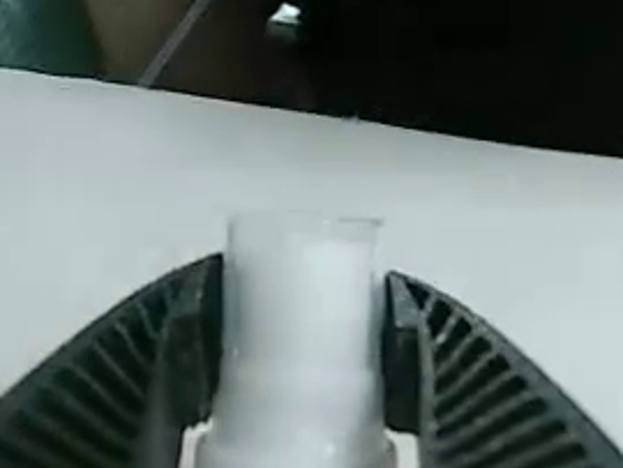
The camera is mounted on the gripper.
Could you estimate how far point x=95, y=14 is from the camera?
About 125.3 centimeters.
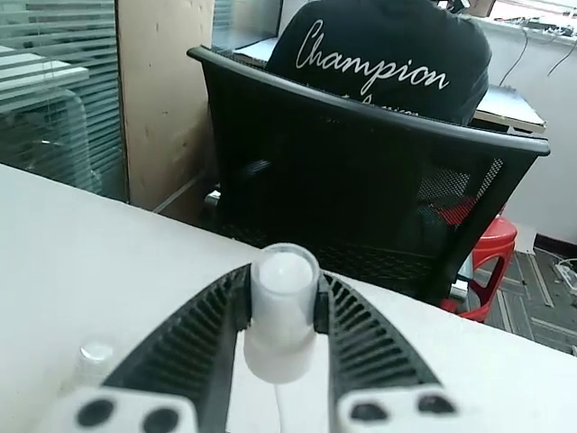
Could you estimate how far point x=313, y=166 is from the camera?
About 60.1 centimeters.
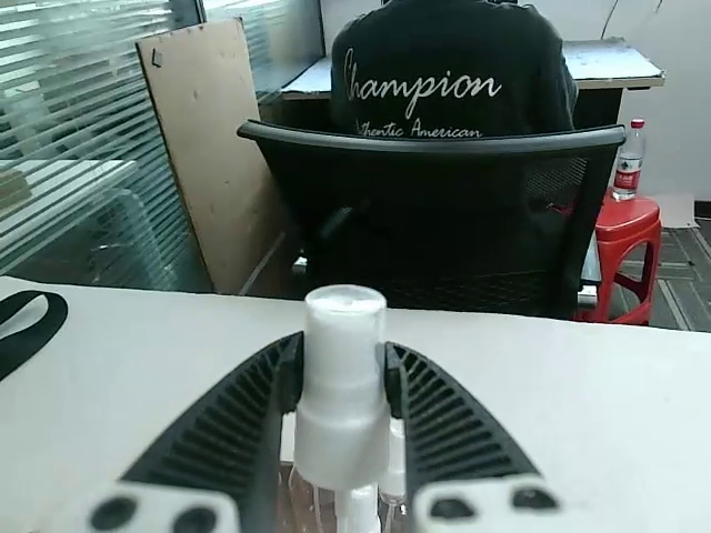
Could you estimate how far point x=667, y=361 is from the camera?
About 49.1 centimeters.
